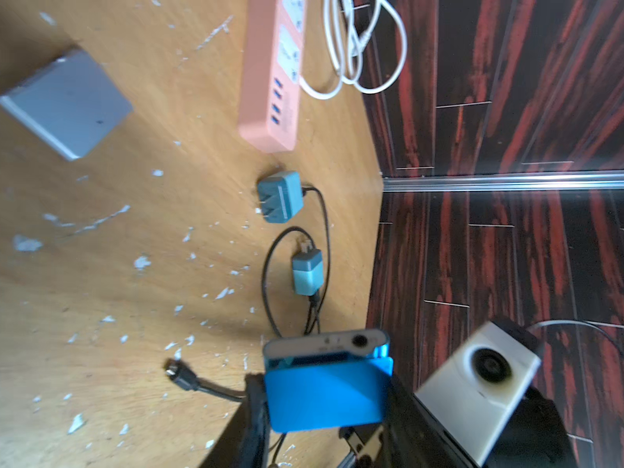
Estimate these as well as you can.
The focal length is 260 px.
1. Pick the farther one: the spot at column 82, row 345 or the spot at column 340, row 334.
spot at column 82, row 345
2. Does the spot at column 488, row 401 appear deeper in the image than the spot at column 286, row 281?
no
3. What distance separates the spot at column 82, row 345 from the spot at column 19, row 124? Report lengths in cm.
9.8
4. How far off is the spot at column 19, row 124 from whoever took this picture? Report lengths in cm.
11.6
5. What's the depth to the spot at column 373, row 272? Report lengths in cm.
79.9
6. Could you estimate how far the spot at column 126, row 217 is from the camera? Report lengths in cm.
15.3
